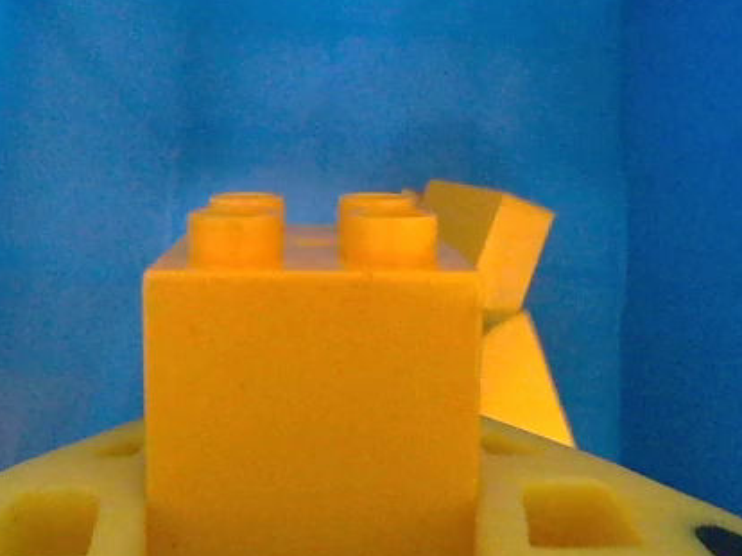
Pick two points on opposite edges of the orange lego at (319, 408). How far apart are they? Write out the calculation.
Real span ~ 3.0 cm
Edge pixels: (147, 408), (477, 408)
Span in the image = 477 - 147 = 330 px
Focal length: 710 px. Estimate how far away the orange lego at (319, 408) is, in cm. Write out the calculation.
Depth = focal length * real span / span in the image = 710 * 3.0 / 330 = 6.5 cm
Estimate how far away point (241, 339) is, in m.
0.063
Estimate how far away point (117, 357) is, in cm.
15.0
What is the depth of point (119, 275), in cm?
15.1
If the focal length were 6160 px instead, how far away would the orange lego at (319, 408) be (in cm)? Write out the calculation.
Depth = focal length * real span / span in the image = 6160 * 3.0 / 330 = 56.0 cm
